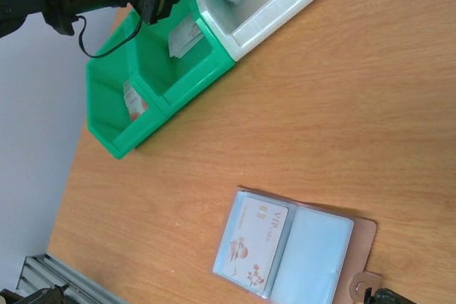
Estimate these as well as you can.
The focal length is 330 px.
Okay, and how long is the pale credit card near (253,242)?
Somewhere around 8.8 cm.
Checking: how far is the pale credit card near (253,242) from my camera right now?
That's 33.2 cm.
